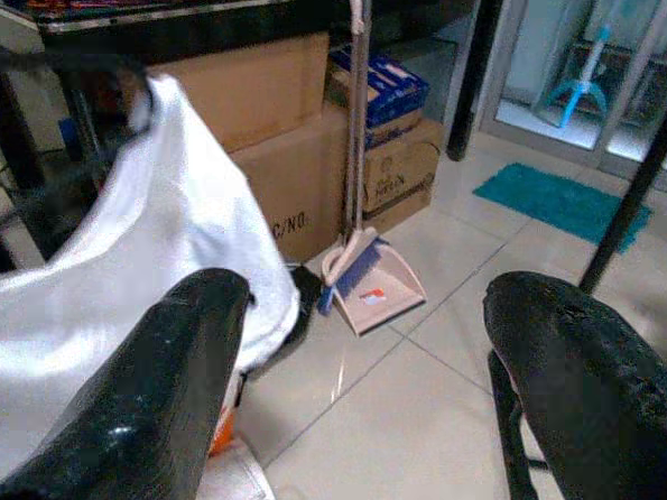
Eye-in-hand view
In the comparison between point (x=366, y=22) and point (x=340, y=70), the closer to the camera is point (x=366, y=22).
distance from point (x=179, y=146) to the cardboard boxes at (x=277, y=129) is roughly 0.747 metres
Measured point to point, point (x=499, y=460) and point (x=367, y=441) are 0.253 metres apart.
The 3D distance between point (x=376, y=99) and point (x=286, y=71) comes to 0.252 metres.
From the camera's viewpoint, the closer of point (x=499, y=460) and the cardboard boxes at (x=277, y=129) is point (x=499, y=460).
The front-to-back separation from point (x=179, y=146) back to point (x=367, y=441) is 0.589 metres.
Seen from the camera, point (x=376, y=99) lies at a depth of 1.108 metres.
